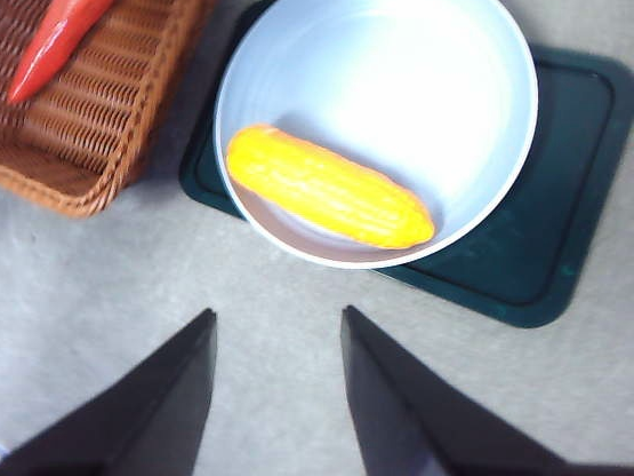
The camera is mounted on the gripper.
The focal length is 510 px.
Determine the length of the corn near x=343, y=196.
A: 19 cm B: 13 cm
B: 13 cm
Confirm or deny: the corn near x=343, y=196 is wider than 2.9 cm.
A: No B: Yes
B: Yes
What is the distance between the camera and the corn near x=343, y=196?
A: 58 cm B: 15 cm C: 30 cm
C: 30 cm
Find the depth of the wicker basket near x=66, y=149.
A: 42 cm B: 20 cm
A: 42 cm
